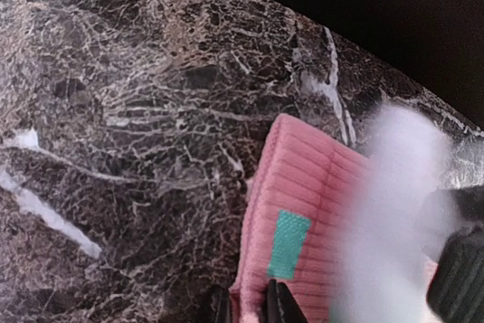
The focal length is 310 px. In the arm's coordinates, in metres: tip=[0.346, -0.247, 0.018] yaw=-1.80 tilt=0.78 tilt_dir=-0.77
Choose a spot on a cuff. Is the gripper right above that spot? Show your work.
Cuff: pixel (308, 185)
Going straight down, the gripper lands at: (247, 293)
Gap right in the picture ≈ 0.025 m
Gap up in the picture ≈ 0.036 m
Picture right, in the arm's axes = (cos(yaw), sin(yaw)) = (cos(-1.80), sin(-1.80)) = (-0.227, -0.974)
Picture up, in the arm's axes = (-sin(yaw), cos(yaw)) = (0.974, -0.227)
Move = gap right × picture right + gap up × picture up = 0.025 × (-0.227, -0.974) + 0.036 × (0.974, -0.227) = (0.029, -0.033) m
Goal = tip + move = (0.346, -0.247) + (0.029, -0.033) = (0.375, -0.280) m
Distance to move = √(0.029² + (-0.033)²) = 0.044 m
Lined up (within 0.02 m)? 0.044 ≥ 0.02, so no
